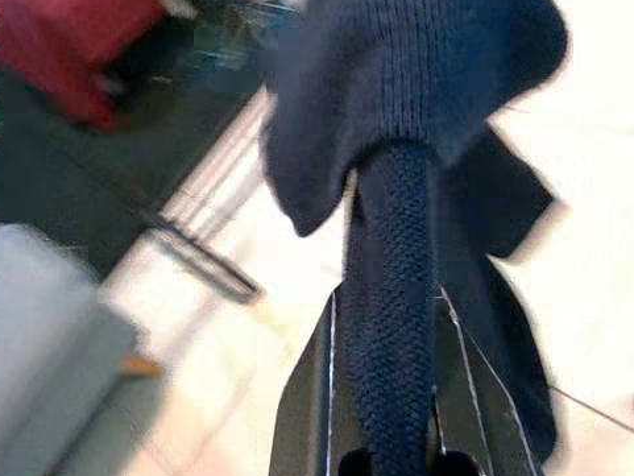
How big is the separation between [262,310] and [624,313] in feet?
2.437

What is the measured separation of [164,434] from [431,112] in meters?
1.246

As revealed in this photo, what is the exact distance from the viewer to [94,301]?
3.502ft

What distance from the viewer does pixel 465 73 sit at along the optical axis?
90 millimetres

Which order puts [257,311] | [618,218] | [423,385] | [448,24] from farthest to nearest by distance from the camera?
[257,311]
[618,218]
[448,24]
[423,385]

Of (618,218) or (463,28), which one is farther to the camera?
(618,218)

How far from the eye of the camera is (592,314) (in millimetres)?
933

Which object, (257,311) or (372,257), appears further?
(257,311)

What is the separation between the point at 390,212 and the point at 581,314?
3.255 ft

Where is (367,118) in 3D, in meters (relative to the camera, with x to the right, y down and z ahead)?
(0.008, -0.020, 0.087)

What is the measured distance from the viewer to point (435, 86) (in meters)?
0.085

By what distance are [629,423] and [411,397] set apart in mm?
947

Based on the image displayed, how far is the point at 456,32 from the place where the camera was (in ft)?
0.292

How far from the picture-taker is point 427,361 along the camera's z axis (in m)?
0.070

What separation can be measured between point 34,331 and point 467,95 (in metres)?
1.102

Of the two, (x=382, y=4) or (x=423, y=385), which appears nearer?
(x=423, y=385)

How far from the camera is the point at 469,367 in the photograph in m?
0.073

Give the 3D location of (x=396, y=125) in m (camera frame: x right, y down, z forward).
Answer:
(0.012, -0.017, 0.081)

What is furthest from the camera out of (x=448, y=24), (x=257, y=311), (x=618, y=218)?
(x=257, y=311)

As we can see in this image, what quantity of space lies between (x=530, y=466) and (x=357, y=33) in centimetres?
7.2

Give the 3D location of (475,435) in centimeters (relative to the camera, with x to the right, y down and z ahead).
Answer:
(1.9, 2.4, 6.6)

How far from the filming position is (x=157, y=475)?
114.7 centimetres

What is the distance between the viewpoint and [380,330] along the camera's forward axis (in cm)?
7.1
